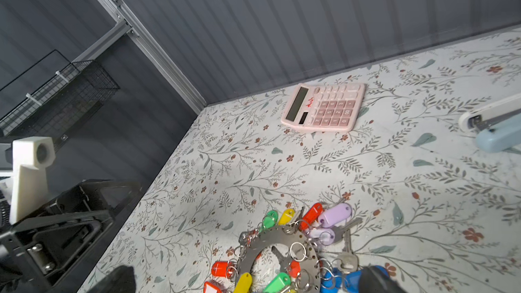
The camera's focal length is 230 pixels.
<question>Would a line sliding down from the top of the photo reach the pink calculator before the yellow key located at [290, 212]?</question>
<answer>Yes</answer>
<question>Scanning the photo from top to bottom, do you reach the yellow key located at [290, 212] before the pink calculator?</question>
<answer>No</answer>
